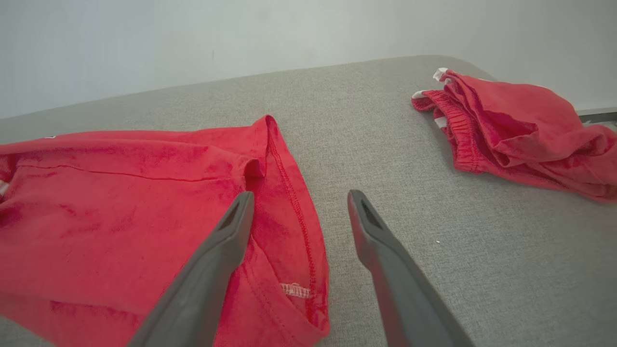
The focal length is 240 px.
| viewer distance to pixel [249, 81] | 0.38 metres |
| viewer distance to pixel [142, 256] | 0.16 metres |
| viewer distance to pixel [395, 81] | 0.34 metres |
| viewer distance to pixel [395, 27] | 0.52 metres |
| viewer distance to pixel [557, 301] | 0.15 metres |
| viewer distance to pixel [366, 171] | 0.22 metres |
